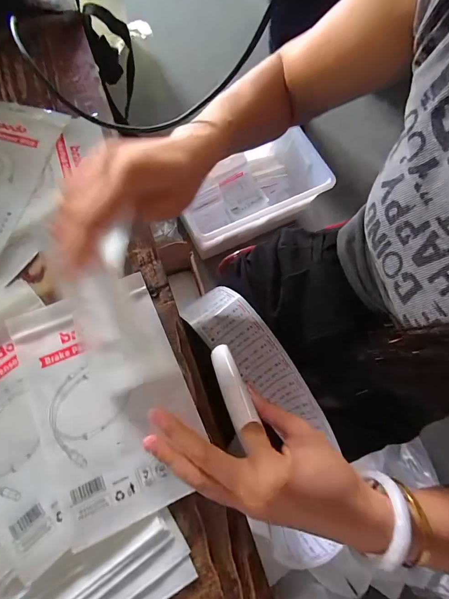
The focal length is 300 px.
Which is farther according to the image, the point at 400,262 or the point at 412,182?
the point at 400,262

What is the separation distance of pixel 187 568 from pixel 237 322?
0.883 feet

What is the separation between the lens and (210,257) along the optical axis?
108.1 cm

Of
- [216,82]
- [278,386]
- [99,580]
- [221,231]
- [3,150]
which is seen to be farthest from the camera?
[216,82]

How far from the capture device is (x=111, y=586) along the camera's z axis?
0.750 feet

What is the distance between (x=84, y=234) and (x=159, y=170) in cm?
6.9

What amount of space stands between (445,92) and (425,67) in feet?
0.082

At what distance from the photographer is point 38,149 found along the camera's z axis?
0.310 meters

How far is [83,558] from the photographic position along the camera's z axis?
8.99 inches

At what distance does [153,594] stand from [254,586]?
79 mm

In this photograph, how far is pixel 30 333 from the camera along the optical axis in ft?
0.852

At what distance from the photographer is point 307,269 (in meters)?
0.434

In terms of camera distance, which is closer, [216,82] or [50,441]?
[50,441]

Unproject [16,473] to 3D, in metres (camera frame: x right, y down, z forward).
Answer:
(-0.176, 0.145, 0.234)

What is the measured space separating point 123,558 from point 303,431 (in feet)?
0.573

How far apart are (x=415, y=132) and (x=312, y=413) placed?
34.9 cm

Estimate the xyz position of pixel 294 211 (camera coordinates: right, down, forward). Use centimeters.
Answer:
(23.1, -31.0, 106.6)

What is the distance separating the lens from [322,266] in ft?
1.410

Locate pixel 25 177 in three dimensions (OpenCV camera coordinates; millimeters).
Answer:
(-222, -136, 304)

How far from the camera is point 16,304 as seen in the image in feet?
0.855

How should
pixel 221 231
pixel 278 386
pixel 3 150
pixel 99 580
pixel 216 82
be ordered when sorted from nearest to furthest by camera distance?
1. pixel 99 580
2. pixel 3 150
3. pixel 278 386
4. pixel 221 231
5. pixel 216 82

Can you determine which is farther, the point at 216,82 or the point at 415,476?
the point at 216,82

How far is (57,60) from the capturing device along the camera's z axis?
34.9cm
